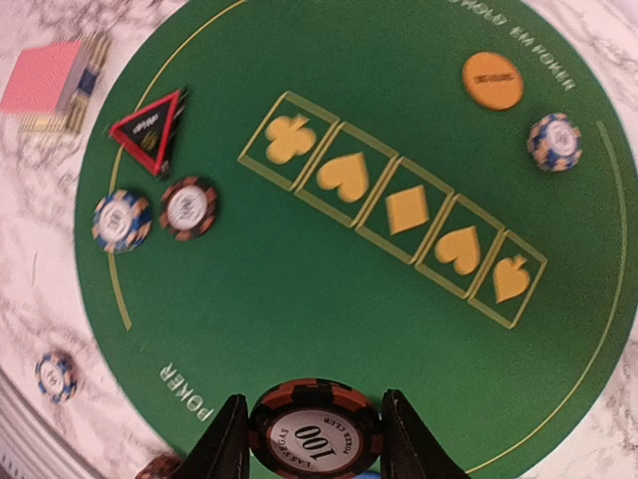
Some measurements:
Depth estimate for the spot at 98,346, please. Measure in cm. Answer in JSON.
Answer: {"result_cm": 21.9}
Work out how far the spot at 165,134 is from the spot at 479,359. Measure in cm. Answer in JSON.
Answer: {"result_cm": 26.8}
distance from camera to the spot at 440,240 (cm)? Answer in JSON.
Answer: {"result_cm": 21.5}
Can you tell how far the spot at 199,246 is from the camera (cm)? Answer in JSON.
Answer: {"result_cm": 22.0}
Estimate how far from the lens the spot at 165,134 is. Measure in cm. Answer in JSON.
Answer: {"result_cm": 21.5}
Estimate the real-world distance between the spot at 440,240 and the spot at 98,346. Measure in cm. Answer in JSON.
Answer: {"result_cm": 26.1}
